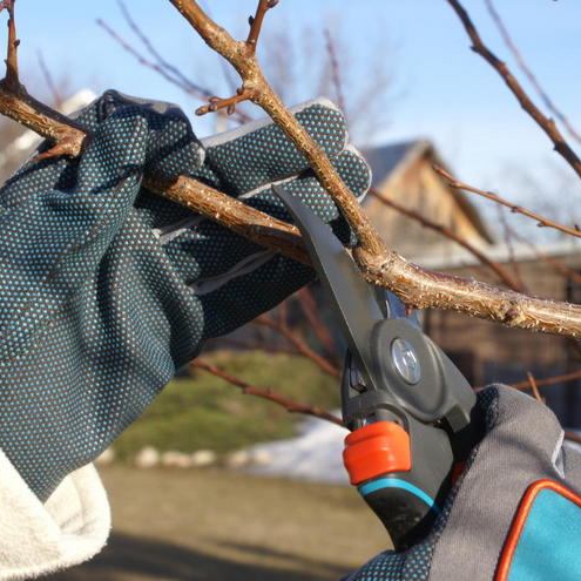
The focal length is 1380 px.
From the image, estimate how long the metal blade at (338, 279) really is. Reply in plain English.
Along its longest axis, the metal blade at (338, 279) measures 87 mm.
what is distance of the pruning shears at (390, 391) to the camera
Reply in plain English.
The distance between the lens and the pruning shears at (390, 391) is 543 mm.
